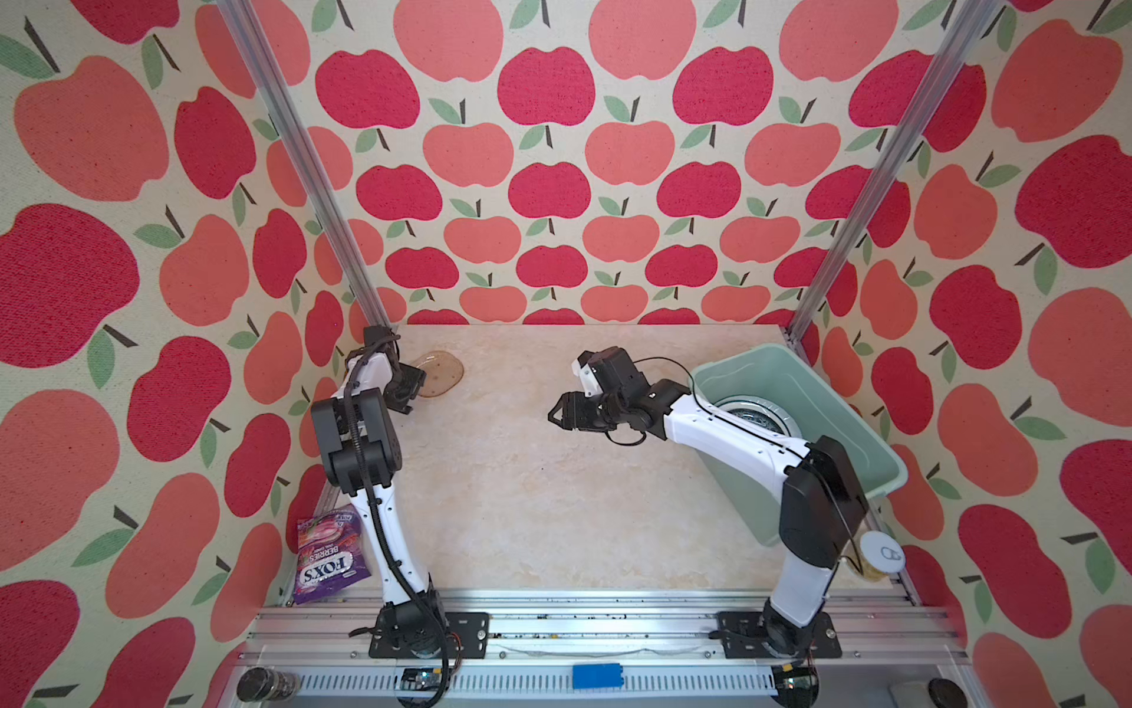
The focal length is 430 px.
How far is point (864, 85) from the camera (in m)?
0.81
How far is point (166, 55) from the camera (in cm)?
59.2
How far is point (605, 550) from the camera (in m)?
0.85
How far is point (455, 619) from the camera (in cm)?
76.6
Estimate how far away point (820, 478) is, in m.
0.53
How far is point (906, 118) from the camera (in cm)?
83.0
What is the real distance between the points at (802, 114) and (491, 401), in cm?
90.6
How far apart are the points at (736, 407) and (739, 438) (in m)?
0.46
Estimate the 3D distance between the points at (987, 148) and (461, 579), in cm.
116.5
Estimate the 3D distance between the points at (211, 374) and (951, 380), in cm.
123.3
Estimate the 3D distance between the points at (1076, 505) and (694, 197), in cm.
80.7
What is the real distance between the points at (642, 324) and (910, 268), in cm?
61.8
